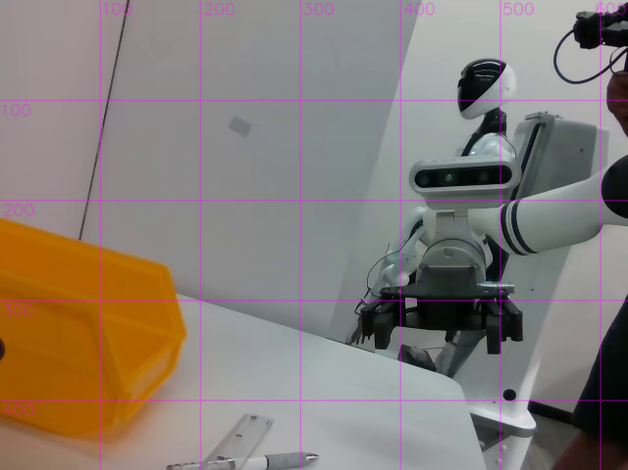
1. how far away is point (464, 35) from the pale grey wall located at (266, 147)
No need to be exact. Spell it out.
one thousand nine hundred twenty-three millimetres
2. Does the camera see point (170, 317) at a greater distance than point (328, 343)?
no
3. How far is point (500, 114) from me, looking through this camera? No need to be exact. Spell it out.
two thousand fifty-three millimetres
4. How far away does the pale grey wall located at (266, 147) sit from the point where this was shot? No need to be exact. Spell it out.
eight hundred fifty-nine millimetres
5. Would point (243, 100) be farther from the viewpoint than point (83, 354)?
yes
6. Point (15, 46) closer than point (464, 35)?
yes
